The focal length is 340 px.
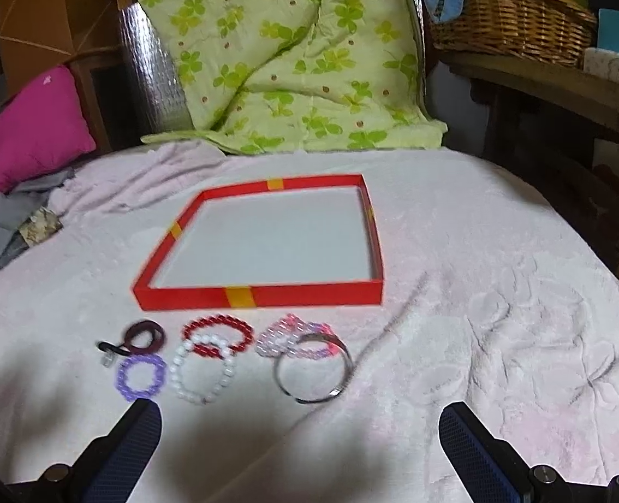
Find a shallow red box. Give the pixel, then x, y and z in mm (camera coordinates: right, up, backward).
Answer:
(260, 295), at (-46, -41, -315)

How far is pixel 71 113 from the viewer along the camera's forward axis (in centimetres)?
74.6

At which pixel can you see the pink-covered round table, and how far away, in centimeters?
(483, 355), 25.2 centimeters

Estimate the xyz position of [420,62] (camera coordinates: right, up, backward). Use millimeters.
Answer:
(331, 583, -862)

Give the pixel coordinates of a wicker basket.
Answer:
[511, 16]

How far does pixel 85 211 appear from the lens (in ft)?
2.229

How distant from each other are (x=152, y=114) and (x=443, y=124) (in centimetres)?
97.7

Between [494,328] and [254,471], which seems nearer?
[254,471]

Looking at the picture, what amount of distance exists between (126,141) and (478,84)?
123.2 cm

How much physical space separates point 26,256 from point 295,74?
84.6 cm

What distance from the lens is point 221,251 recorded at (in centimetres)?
41.4

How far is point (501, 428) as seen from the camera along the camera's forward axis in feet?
0.647

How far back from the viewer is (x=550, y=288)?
31.5cm

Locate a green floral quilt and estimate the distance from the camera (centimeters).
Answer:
(281, 39), 85.2 centimeters

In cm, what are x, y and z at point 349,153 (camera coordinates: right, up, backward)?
(9.0, 22.3, -73.1)

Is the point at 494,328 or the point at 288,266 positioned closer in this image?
the point at 494,328

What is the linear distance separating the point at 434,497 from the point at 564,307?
0.256 meters

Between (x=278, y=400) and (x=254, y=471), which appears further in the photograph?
(x=278, y=400)

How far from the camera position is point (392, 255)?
1.271ft

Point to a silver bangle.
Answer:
(314, 371)

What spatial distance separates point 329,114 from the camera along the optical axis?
86.1cm

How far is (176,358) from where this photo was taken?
0.276 metres
